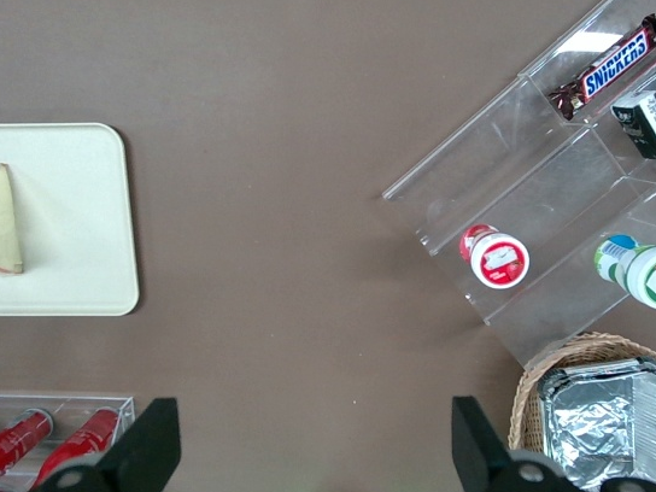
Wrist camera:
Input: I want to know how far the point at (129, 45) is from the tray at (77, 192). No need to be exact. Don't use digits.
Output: one hundred ninety-four millimetres
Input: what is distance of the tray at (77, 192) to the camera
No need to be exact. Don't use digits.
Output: six hundred twenty-two millimetres
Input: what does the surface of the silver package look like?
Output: it's shiny and crinkled, like foil.
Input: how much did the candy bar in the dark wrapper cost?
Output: can't tell from the photo
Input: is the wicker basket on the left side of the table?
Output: no, the wicker basket is at the lower right.
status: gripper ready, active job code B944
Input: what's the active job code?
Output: it's B944
